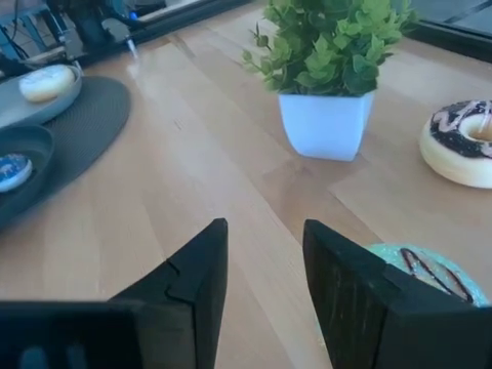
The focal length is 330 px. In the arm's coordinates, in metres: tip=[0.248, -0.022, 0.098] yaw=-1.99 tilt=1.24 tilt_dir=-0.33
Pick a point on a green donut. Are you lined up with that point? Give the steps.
Green donut: at (433, 271)
Going straight down, the gripper lands at: (305, 368)
Offset right in the image ~ 0.074 m
Offset up in the image ~ 0.031 m
Image right, in the arm's axes = (cos(yaw), sin(yaw)) = (cos(-1.99), sin(-1.99)) = (-0.407, -0.913)
Image up, in the arm's axes = (-sin(yaw), cos(yaw)) = (0.913, -0.407)
Move = offset right * image right + offset up * image up = 0.074 * (-0.407, -0.913) + 0.031 * (0.913, -0.407) = (-0.002, -0.080) m
Goal = tip + move = (0.248, -0.022) + (-0.002, -0.080) = (0.246, -0.102) m
Length of the move = sqrt((-0.002)**2 + (-0.080)**2) = 0.080 m
Lined up (within 0.02 m)? 0.080 >= 0.02, so no
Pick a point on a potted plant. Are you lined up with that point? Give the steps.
Potted plant: at (329, 62)
Going straight down, the gripper lands at: (305, 368)
Offset right in the image ~ 0.047 m
Offset up in the image ~ 0.142 m
Image right, in the arm's axes = (cos(yaw), sin(yaw)) = (cos(-1.99), sin(-1.99)) = (-0.407, -0.913)
Image up, in the arm's axes = (-sin(yaw), cos(yaw)) = (0.913, -0.407)
Move = offset right * image right + offset up * image up = 0.047 * (-0.407, -0.913) + 0.142 * (0.913, -0.407) = (0.111, -0.101) m
Goal = tip + move = (0.248, -0.022) + (0.111, -0.101) = (0.359, -0.123) m
Length of the move = sqrt(0.111**2 + (-0.101)**2) = 0.150 m
Lined up (within 0.02 m)? 0.150 >= 0.02, so no
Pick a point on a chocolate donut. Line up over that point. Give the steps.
Chocolate donut: at (486, 138)
Going straight down, the gripper lands at: (305, 368)
Offset right in the image ~ 0.155 m
Offset up in the image ~ 0.136 m
Image right, in the arm's axes = (cos(yaw), sin(yaw)) = (cos(-1.99), sin(-1.99)) = (-0.407, -0.913)
Image up, in the arm's axes = (-sin(yaw), cos(yaw)) = (0.913, -0.407)
Move = offset right * image right + offset up * image up = 0.155 * (-0.407, -0.913) + 0.136 * (0.913, -0.407) = (0.061, -0.197) m
Goal = tip + move = (0.248, -0.022) + (0.061, -0.197) = (0.309, -0.219) m
Length of the move = sqrt(0.061**2 + (-0.197)**2) = 0.206 m
Lined up already (within 0.02 m)? 0.206 >= 0.02, so no
